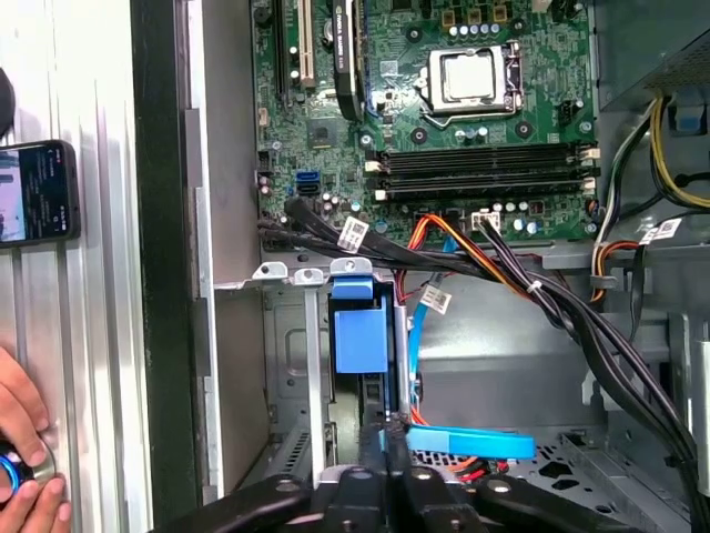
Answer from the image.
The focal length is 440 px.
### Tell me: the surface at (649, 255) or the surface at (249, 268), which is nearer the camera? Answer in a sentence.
In this photo, of the surface at (649, 255) and the surface at (249, 268), the one closer to the camera is the surface at (649, 255).

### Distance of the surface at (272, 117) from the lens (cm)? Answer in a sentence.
From the look of it, the surface at (272, 117) is 32.5 cm from the camera.

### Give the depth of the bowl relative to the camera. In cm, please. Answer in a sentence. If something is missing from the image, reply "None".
None

